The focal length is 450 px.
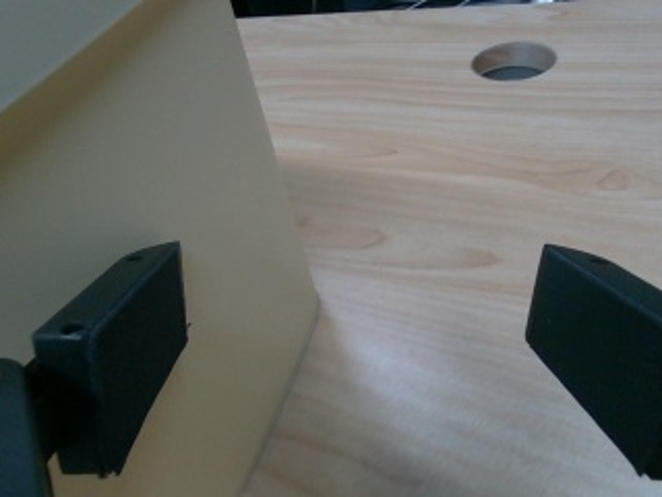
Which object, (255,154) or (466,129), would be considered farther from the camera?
(466,129)

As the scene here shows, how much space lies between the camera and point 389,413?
0.157m

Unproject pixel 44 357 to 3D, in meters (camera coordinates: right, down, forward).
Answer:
(-0.040, 0.015, 0.060)

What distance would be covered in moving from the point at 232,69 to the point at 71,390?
9.3 centimetres

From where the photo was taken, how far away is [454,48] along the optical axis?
320 millimetres

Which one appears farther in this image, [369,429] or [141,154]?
[369,429]

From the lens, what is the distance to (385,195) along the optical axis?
0.232m

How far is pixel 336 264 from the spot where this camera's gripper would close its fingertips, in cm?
9.5

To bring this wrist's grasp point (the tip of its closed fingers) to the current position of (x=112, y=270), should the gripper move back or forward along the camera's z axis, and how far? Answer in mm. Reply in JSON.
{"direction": "back", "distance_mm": 31}

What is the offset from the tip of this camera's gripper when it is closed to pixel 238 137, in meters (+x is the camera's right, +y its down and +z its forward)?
(-0.030, -0.038, 0.015)

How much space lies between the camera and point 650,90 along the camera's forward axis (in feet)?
0.801

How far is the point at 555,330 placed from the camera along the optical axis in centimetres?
9.0

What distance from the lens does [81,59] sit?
77 mm

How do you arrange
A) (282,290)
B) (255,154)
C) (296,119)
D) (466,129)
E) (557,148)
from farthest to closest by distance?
(296,119), (466,129), (557,148), (282,290), (255,154)

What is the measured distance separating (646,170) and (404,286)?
0.403ft

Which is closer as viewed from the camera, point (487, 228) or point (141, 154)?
point (141, 154)

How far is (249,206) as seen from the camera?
0.450ft

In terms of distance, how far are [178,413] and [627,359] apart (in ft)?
0.299

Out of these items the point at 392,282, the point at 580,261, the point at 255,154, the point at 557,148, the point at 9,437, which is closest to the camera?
the point at 9,437

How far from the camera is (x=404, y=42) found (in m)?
0.343

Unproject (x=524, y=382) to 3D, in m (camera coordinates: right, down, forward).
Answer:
(0.065, 0.045, 0.155)

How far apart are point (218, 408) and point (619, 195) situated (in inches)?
7.37

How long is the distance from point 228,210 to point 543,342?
8.4cm

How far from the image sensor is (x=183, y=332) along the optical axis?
3.70 inches

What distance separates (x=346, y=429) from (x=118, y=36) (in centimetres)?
13.4

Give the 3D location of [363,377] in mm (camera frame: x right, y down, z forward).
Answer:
(12, 48, 167)

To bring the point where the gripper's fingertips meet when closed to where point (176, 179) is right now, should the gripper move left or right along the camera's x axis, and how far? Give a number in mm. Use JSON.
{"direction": "left", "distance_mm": 39}
